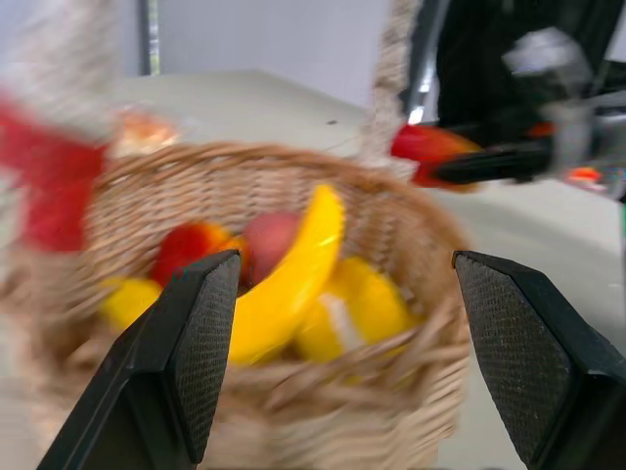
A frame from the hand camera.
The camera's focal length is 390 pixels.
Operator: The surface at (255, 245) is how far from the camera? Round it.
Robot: 23 cm.
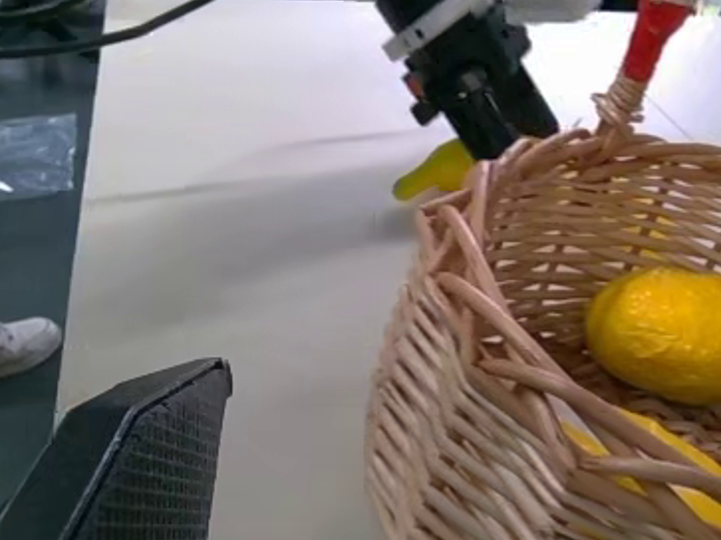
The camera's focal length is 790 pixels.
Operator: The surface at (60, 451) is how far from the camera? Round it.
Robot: 7 cm.
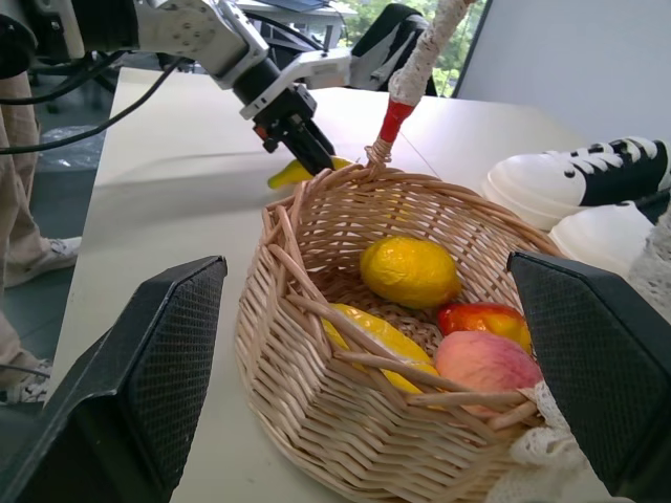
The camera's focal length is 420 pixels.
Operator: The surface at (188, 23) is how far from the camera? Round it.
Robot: 32 cm.
